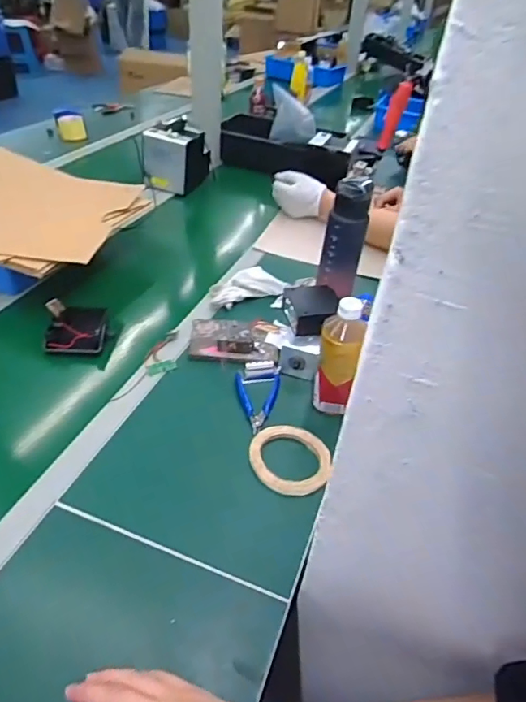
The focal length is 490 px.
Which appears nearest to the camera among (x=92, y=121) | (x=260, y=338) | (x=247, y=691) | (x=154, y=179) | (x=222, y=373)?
(x=247, y=691)

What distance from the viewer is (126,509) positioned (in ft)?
2.185

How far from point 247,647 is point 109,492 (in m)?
0.283

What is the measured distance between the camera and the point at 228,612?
51.0 cm

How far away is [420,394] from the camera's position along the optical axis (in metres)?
0.333

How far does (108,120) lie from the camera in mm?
1867

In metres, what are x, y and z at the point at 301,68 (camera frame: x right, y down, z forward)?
(0.164, -1.201, 2.068)

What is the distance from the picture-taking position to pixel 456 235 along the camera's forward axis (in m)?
0.261

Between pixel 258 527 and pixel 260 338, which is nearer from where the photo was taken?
pixel 258 527

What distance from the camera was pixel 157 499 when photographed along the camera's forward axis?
68.7cm

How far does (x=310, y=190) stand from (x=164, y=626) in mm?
993

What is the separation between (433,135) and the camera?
0.239m

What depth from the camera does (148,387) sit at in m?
0.747

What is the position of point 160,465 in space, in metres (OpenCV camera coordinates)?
(-0.148, 0.166, 0.700)

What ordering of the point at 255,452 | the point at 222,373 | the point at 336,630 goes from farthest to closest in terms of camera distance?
the point at 222,373
the point at 255,452
the point at 336,630

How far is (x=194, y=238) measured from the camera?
1445 mm

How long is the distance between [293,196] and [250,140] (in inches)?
14.30

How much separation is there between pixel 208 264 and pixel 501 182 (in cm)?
139.1

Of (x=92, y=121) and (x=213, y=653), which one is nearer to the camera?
(x=213, y=653)

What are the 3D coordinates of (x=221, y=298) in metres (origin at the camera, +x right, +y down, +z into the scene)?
(-0.080, -0.100, 0.928)

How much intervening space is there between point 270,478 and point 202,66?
1.224m

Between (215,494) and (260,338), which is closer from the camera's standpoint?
(215,494)
